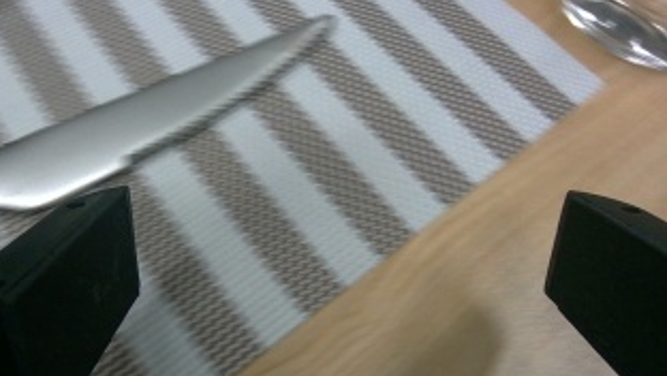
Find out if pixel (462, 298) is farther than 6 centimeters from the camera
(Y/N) Y
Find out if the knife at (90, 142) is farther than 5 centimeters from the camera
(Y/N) Y
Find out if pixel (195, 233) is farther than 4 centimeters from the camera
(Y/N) Y
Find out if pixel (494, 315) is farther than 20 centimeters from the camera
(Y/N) N
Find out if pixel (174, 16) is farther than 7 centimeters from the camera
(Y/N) Y
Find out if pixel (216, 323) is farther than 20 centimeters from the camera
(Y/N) N
